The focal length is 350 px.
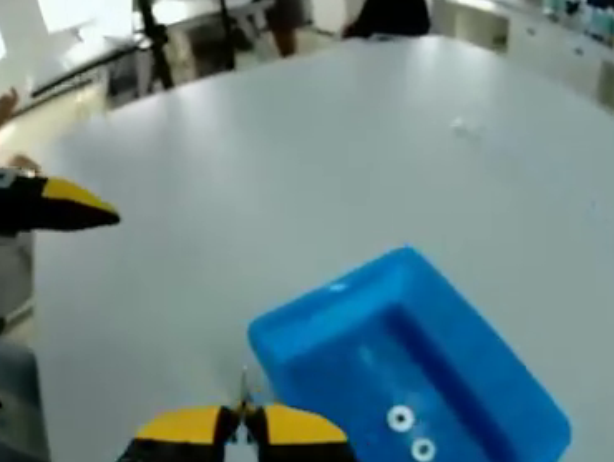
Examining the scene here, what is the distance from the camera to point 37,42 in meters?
2.52

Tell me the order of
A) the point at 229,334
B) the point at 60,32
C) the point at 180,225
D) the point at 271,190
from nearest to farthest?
the point at 229,334
the point at 180,225
the point at 271,190
the point at 60,32

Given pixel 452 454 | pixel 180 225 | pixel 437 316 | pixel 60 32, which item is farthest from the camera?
pixel 60 32

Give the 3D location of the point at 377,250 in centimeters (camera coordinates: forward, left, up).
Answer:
(30.3, -6.2, -1.6)

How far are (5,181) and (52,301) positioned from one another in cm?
16.6

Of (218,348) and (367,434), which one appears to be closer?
(367,434)

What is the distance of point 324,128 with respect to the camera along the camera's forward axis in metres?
0.47

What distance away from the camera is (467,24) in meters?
2.50

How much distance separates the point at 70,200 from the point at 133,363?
13.3 centimetres

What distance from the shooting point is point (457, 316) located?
201 millimetres

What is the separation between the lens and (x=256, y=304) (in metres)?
0.26

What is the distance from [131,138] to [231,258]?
32.4cm

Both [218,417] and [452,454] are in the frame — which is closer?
[218,417]

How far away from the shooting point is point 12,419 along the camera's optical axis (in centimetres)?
16.6

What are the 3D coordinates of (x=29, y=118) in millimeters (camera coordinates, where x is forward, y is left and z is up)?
(2732, 2876, 1231)

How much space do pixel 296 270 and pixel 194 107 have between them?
1.328ft

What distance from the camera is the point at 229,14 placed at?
5.922ft

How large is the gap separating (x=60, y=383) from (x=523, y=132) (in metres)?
0.66

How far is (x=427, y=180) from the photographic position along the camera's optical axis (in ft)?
1.24

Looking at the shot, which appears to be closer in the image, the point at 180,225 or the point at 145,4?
the point at 180,225

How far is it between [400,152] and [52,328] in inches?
16.62

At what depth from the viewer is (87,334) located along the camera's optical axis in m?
0.23

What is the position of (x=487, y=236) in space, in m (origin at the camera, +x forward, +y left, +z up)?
(0.312, -0.177, -0.005)
